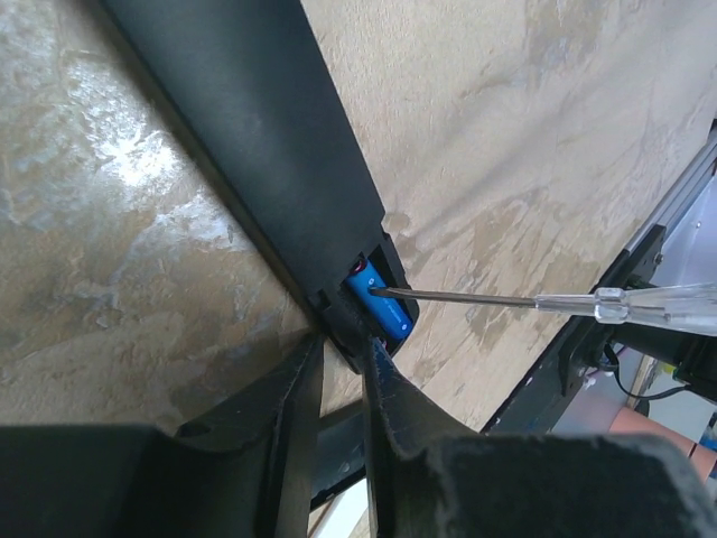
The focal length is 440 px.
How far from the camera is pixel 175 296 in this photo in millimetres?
110

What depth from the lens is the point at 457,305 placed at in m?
0.216

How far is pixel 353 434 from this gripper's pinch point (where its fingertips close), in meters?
0.053

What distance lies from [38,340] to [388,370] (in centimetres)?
7.8

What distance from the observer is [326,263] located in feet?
0.414

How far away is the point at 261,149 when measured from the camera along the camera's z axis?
101 millimetres

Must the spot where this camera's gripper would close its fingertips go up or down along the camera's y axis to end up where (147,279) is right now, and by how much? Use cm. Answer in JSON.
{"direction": "up", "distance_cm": 2.3}

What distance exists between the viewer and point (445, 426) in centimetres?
7.6

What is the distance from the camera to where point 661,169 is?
0.402 m

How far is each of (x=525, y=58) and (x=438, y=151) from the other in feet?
0.204

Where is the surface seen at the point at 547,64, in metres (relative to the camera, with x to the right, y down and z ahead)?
(0.081, -0.093, 0.193)

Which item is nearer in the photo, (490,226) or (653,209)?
(490,226)

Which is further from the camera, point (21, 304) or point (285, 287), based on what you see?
point (285, 287)

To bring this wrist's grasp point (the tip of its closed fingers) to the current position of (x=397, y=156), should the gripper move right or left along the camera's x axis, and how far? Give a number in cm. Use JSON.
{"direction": "right", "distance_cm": 1.9}

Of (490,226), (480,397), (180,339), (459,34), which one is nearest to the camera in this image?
(180,339)

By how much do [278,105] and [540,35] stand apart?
0.455 feet

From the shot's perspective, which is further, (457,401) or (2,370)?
(457,401)

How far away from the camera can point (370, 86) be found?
129 mm

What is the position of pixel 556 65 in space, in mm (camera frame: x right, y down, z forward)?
(88, -95, 199)

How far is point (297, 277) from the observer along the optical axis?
121 mm

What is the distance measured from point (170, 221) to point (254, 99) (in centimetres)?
3.4

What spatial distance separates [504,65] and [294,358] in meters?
0.140

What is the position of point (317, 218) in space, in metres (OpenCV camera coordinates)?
(-0.013, -0.015, 0.119)

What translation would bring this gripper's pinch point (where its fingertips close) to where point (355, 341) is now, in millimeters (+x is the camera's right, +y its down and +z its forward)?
(5, -1, 1)

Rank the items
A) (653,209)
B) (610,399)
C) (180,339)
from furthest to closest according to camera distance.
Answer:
1. (610,399)
2. (653,209)
3. (180,339)

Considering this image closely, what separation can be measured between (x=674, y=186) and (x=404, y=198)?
44.3 cm

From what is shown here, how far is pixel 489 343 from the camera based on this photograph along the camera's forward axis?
26.1 centimetres
